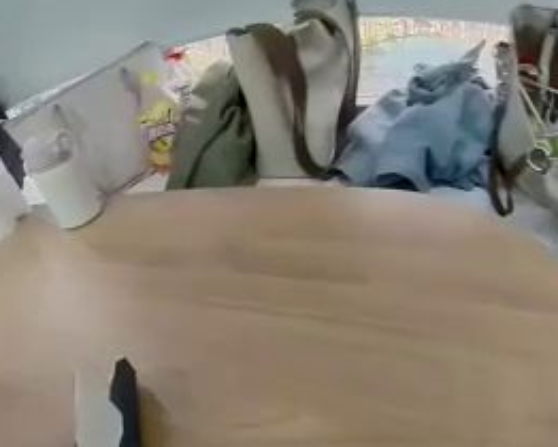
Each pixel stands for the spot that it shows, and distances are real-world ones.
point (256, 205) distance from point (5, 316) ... 0.31 m
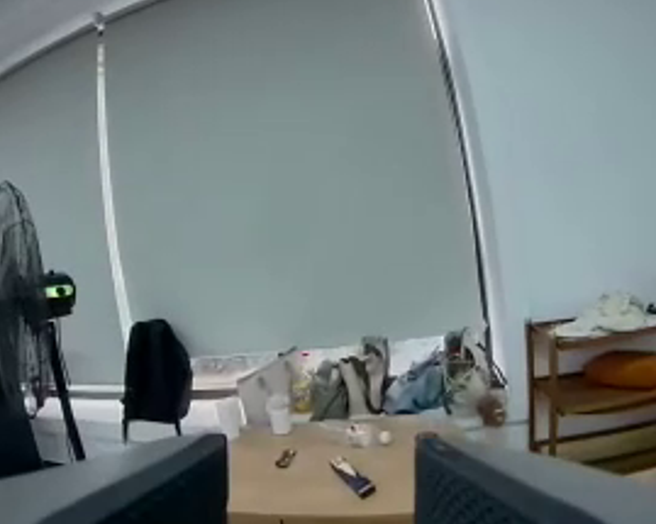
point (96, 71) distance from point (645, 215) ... 2.75 m
